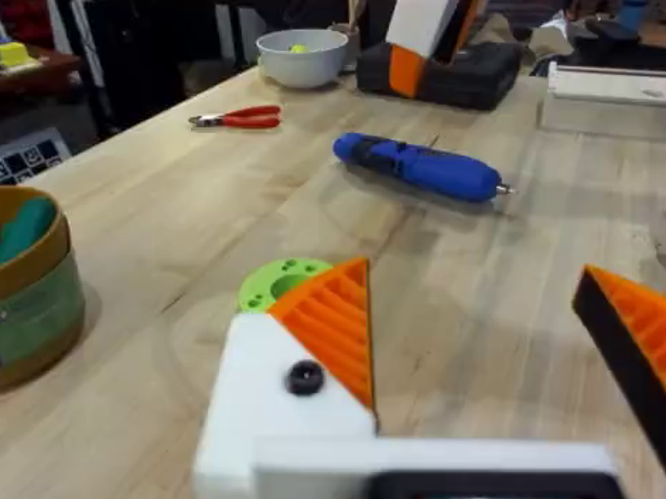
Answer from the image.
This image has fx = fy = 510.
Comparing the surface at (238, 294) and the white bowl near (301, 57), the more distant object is the white bowl near (301, 57).
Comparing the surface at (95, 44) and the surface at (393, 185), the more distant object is the surface at (95, 44).
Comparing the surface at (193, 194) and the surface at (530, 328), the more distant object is the surface at (193, 194).
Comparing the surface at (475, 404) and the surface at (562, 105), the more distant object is the surface at (562, 105).
